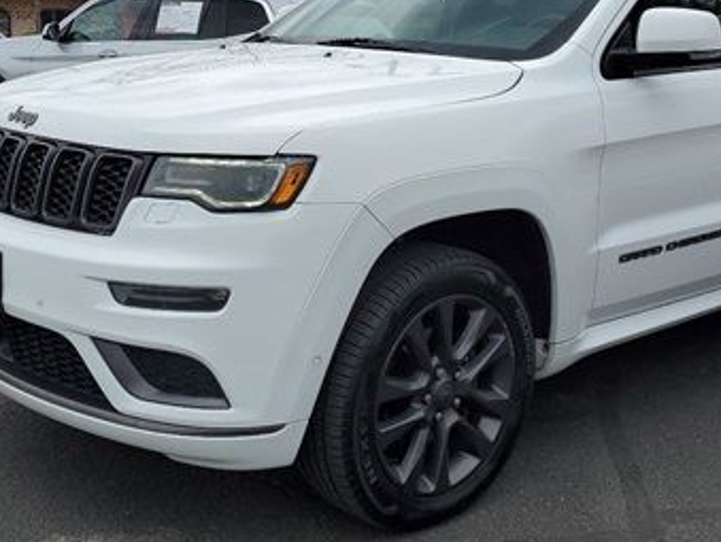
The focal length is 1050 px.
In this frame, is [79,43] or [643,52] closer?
[643,52]

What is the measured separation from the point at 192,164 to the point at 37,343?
2.34ft

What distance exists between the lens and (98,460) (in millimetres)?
3509

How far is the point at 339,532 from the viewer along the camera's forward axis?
3.10 metres

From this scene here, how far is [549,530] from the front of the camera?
3139 millimetres

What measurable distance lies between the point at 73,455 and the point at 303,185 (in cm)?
149

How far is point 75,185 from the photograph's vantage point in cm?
276

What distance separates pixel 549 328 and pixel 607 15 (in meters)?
1.06

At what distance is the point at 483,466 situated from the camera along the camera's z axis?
3.21 m

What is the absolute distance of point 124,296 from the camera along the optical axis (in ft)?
8.56

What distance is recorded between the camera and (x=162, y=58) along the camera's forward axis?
3890 mm

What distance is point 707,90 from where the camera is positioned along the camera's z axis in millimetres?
3688

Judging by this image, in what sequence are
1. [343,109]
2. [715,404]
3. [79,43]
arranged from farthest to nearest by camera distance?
[79,43]
[715,404]
[343,109]

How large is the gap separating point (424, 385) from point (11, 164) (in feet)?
4.38

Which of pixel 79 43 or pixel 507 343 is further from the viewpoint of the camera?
pixel 79 43

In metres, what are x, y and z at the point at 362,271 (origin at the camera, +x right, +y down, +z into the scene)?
(0.01, 0.00, 2.73)

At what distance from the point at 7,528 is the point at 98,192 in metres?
1.06

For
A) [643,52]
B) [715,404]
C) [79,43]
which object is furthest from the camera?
[79,43]

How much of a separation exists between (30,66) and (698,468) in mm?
8759

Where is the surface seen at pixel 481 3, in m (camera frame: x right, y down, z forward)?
(0.44, -0.98, 3.75)

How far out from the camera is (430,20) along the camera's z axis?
380 centimetres

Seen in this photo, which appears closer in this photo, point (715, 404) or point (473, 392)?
point (473, 392)

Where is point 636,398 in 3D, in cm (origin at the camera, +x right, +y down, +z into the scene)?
(109, 50, 417)
